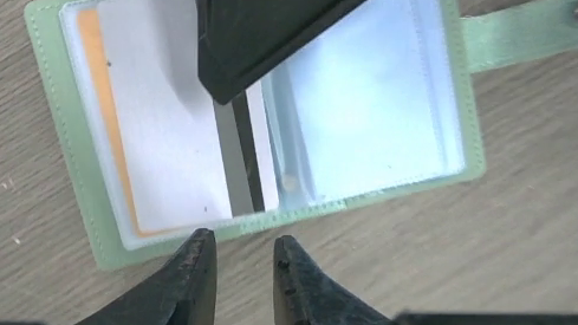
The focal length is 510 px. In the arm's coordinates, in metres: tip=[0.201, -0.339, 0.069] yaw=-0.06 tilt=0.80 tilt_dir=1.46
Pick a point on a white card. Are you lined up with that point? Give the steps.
White card: pixel (156, 134)
Where the gripper would land if lowered straight down: (235, 218)
Gap right in the image ~ -0.030 m
Gap up in the image ~ 0.033 m
Image right, in the arm's axes = (cos(yaw), sin(yaw)) = (cos(-0.06), sin(-0.06)) = (0.998, -0.060)
Image up, in the arm's axes = (-sin(yaw), cos(yaw)) = (0.060, 0.998)
Move = gap right * image right + gap up * image up = -0.030 * (0.998, -0.060) + 0.033 * (0.060, 0.998) = (-0.028, 0.035) m
Target = tip + move = (0.201, -0.339) + (-0.028, 0.035) = (0.173, -0.304) m
Length of the move = sqrt((-0.028)**2 + 0.035**2) = 0.045 m
Lined up (within 0.02 m)? 0.045 >= 0.02, so no
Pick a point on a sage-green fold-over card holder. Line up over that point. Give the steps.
Sage-green fold-over card holder: pixel (376, 110)
Where the gripper would land if lowered straight down: (235, 218)
Gap right in the image ~ 0.056 m
Gap up in the image ~ 0.042 m
Image right, in the arm's axes = (cos(yaw), sin(yaw)) = (cos(-0.06), sin(-0.06)) = (0.998, -0.060)
Image up, in the arm's axes = (-sin(yaw), cos(yaw)) = (0.060, 0.998)
Move = gap right * image right + gap up * image up = 0.056 * (0.998, -0.060) + 0.042 * (0.060, 0.998) = (0.058, 0.039) m
Target = tip + move = (0.201, -0.339) + (0.058, 0.039) = (0.259, -0.300) m
Length of the move = sqrt(0.058**2 + 0.039**2) = 0.070 m
Lined up before moving (within 0.02 m)? 0.070 >= 0.02, so no
